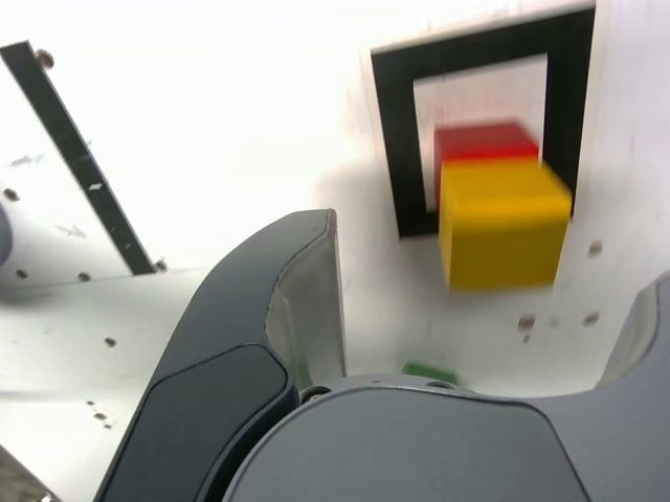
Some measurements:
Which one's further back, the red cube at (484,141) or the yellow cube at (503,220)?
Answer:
The red cube
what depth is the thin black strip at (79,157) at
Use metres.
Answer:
0.243 m
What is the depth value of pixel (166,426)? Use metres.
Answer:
0.064 m
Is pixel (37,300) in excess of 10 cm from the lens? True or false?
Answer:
True
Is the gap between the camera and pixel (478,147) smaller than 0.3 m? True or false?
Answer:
True
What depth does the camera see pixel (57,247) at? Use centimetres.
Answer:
28.4 cm
